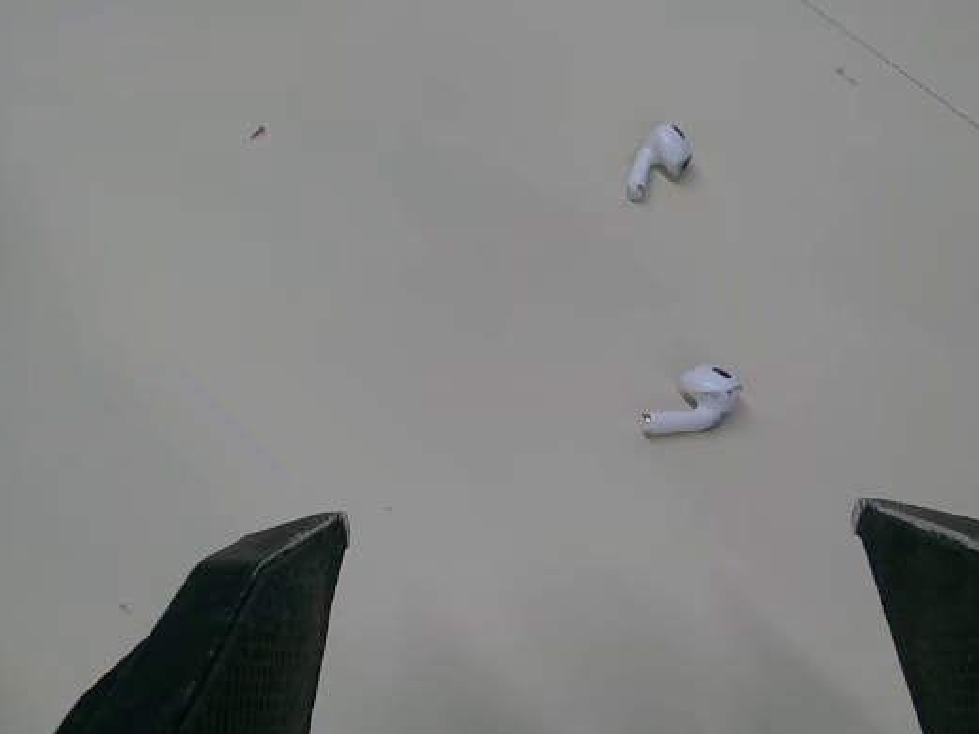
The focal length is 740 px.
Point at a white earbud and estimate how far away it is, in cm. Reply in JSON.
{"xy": [709, 386], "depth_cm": 21.4}
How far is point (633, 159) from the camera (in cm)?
26.4
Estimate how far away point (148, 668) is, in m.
0.06
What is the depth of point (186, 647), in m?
0.06
